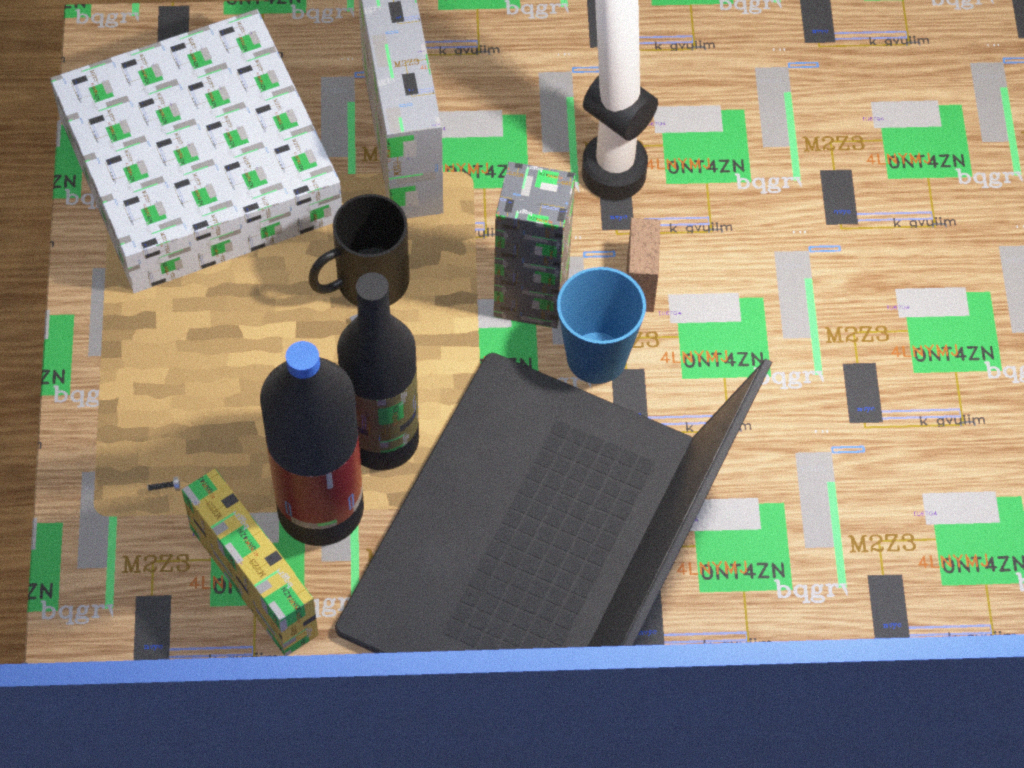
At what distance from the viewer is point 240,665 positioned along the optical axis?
206.2cm

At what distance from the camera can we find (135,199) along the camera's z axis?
2.583 meters

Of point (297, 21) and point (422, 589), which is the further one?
point (297, 21)

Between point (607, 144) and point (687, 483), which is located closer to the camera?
point (687, 483)

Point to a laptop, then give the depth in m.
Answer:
[538,520], 2.481 m

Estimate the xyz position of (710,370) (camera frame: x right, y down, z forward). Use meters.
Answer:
(0.208, -0.014, 2.581)

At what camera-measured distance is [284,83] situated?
104.63 inches

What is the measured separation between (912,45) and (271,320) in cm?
79.5

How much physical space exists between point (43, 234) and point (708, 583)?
1.522 meters

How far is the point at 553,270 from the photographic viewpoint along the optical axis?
8.207ft

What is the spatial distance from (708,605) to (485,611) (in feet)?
0.730

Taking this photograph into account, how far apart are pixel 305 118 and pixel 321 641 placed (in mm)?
577

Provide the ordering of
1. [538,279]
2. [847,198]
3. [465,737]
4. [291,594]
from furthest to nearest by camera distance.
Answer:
[847,198], [538,279], [291,594], [465,737]

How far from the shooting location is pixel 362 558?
2.471 metres

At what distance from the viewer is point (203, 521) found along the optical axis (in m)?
2.396

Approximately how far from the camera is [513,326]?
2603 millimetres

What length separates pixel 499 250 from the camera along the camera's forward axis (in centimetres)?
248.9

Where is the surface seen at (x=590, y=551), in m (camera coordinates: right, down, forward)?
(0.078, 0.167, 2.465)
